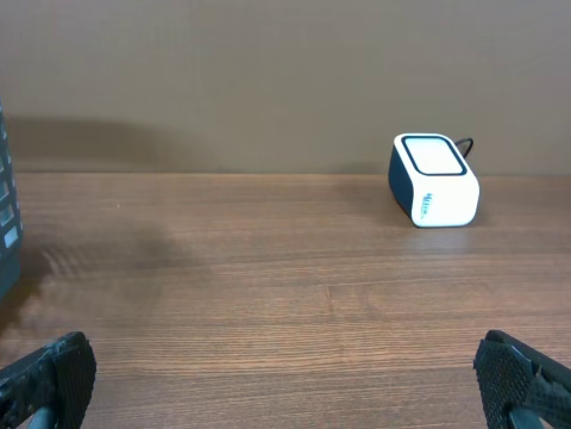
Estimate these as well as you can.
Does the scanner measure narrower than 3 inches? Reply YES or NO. NO.
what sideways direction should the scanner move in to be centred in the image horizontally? left
